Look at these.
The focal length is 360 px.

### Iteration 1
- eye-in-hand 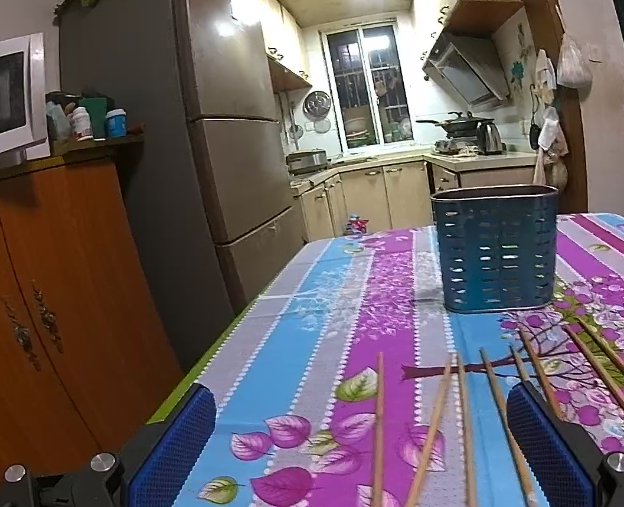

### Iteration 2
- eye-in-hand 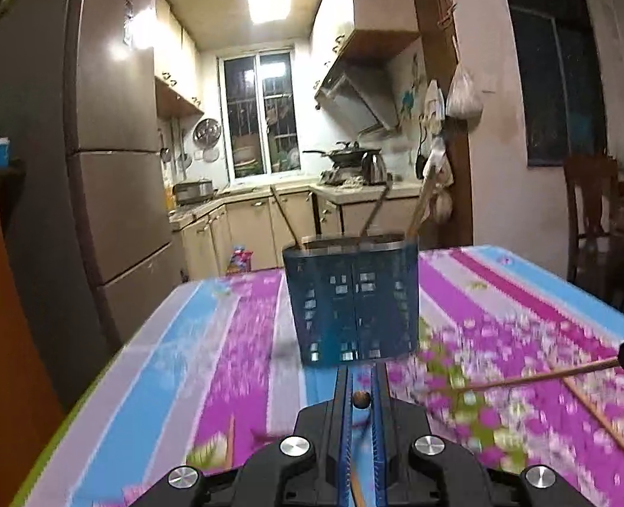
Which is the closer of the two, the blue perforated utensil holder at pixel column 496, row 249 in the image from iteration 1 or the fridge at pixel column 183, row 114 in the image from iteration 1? blue perforated utensil holder
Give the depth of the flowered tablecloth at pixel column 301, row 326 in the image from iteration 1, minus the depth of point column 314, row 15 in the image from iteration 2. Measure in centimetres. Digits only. -225.6
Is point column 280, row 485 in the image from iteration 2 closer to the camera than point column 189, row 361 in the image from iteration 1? Yes
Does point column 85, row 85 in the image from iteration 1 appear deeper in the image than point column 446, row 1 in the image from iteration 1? No
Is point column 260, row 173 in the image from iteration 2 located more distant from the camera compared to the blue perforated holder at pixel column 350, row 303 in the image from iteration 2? Yes
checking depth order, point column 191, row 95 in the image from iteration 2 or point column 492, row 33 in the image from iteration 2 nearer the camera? point column 492, row 33 in the image from iteration 2
